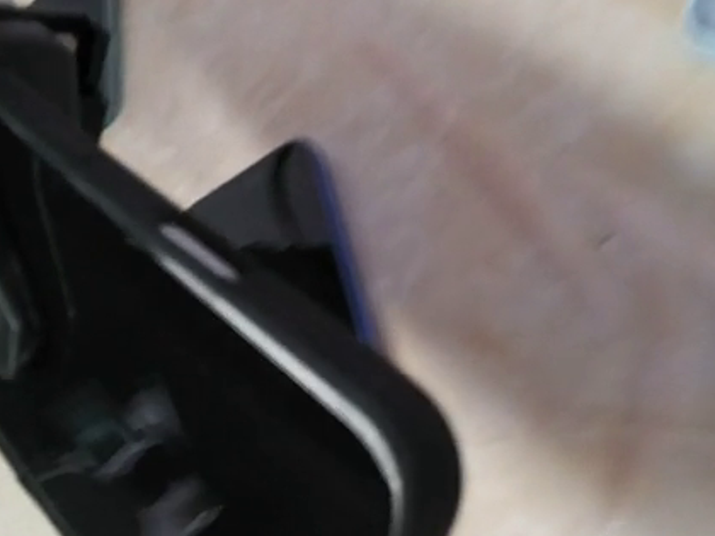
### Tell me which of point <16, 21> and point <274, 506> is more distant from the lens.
point <16, 21>

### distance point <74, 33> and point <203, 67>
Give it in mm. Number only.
180

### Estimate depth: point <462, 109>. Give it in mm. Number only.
309

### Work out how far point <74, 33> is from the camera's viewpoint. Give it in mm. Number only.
226

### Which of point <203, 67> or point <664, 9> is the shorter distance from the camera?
point <664, 9>

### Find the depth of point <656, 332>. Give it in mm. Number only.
239

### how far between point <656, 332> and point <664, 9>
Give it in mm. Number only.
115

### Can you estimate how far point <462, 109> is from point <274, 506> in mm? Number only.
221

